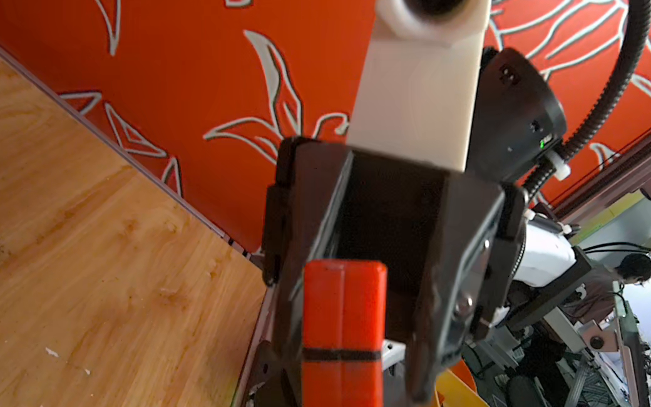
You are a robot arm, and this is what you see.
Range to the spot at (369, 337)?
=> 82 mm from the camera.
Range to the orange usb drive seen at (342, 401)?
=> 83 mm from the camera.
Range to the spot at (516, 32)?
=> 594 mm from the camera.
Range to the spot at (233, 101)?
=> 664 mm from the camera.
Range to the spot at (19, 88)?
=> 561 mm from the camera.
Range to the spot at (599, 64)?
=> 599 mm from the camera.
